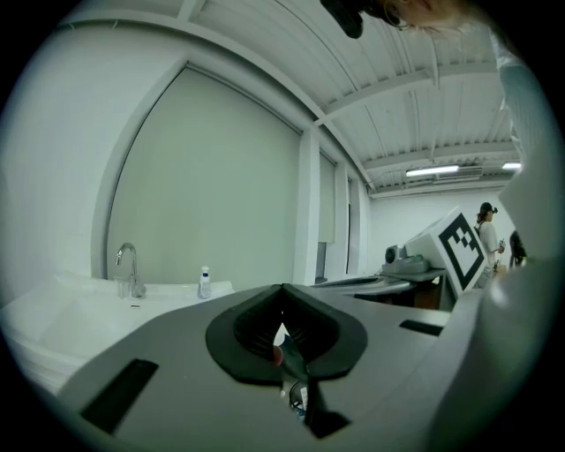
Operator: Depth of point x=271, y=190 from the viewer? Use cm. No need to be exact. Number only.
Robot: 120
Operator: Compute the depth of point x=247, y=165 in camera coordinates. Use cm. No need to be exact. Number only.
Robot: 103
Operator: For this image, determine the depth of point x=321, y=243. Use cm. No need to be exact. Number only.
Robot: 203
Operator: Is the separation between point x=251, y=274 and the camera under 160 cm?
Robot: Yes
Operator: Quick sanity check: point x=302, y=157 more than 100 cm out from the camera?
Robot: Yes
